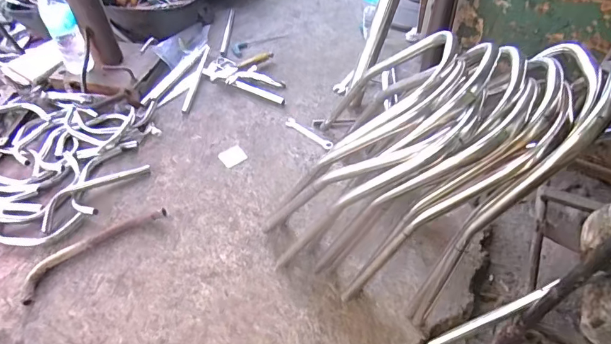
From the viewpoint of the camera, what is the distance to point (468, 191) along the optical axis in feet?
2.02

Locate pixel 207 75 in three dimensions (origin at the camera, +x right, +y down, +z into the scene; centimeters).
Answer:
(-30.7, -30.1, 136.5)

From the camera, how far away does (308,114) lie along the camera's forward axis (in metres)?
1.24

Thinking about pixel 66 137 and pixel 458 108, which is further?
pixel 66 137

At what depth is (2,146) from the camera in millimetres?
1196

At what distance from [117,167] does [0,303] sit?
0.40 metres

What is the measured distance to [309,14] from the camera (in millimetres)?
1646

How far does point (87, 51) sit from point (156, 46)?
0.684 ft

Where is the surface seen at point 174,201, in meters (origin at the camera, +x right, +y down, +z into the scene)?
(-0.316, 0.072, 1.047)

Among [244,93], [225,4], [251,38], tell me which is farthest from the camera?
[225,4]

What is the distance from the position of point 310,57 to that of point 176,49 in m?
0.46

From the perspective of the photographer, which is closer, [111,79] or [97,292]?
[97,292]

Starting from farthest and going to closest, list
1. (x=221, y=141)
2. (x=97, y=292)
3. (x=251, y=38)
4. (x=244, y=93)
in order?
(x=251, y=38) > (x=244, y=93) > (x=221, y=141) > (x=97, y=292)

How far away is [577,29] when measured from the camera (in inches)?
35.67

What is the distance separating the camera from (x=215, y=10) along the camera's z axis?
69.09 inches

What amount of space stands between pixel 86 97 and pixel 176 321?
77.3cm

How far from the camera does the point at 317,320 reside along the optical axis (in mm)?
831

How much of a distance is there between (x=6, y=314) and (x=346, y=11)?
4.566ft

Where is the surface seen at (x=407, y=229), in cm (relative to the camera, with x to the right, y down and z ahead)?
(16.1, 9.0, 68.4)

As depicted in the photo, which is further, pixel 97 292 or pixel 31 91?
pixel 31 91

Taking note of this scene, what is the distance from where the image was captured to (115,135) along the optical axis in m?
1.20

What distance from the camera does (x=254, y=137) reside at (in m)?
1.19

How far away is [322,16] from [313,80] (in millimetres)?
431
